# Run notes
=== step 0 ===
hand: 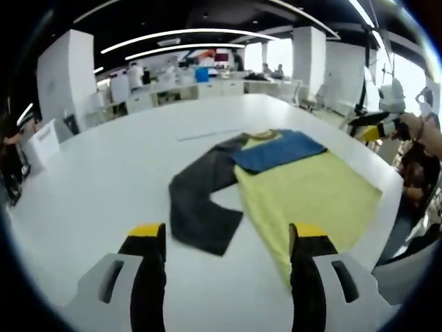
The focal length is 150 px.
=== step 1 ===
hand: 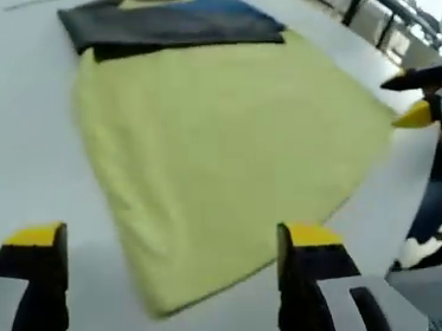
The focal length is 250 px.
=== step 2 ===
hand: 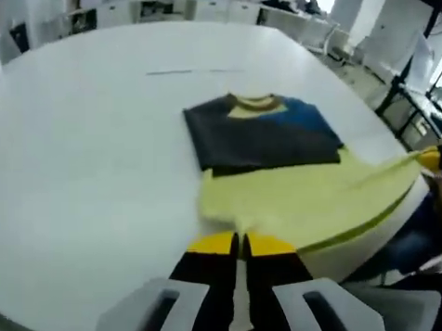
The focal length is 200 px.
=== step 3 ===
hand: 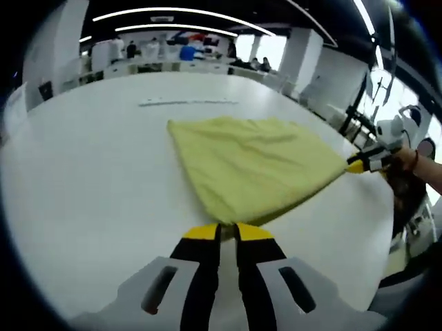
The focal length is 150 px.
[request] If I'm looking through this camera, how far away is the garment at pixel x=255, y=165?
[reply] About 198 mm.
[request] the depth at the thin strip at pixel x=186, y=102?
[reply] The camera is 349 mm from the thin strip at pixel x=186, y=102.
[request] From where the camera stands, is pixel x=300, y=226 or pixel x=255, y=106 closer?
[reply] Going with pixel x=300, y=226.
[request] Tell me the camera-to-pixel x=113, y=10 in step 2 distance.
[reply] Estimated at 1379 mm.
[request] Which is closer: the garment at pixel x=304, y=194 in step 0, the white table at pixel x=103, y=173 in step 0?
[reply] The garment, by the look of it.
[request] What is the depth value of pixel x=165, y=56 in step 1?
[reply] Around 238 mm.
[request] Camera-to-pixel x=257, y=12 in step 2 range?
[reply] 1899 mm.
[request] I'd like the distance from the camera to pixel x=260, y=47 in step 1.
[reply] I'd say 303 mm.
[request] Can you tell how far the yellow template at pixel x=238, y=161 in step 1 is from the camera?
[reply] Roughly 185 mm from the viewpoint.
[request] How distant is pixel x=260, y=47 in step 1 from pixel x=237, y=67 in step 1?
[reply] It comes to 74 mm.
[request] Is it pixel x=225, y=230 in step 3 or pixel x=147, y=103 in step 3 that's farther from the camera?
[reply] Looks like pixel x=147, y=103 in step 3.
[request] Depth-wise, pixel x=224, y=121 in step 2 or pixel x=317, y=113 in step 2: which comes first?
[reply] Pixel x=224, y=121 in step 2 is closest.
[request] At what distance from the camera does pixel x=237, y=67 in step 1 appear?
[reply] 258 mm from the camera.
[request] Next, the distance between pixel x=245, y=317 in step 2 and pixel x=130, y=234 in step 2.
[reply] That's roughly 182 mm.
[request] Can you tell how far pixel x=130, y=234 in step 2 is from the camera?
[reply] Approximately 236 mm.
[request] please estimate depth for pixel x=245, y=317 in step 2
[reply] Maybe 191 mm.
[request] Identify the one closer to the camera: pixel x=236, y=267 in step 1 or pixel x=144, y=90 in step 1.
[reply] Pixel x=236, y=267 in step 1 is closest.
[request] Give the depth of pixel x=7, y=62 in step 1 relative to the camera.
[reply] 180 mm from the camera.
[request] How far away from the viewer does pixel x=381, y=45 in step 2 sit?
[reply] 2692 mm, roughly.
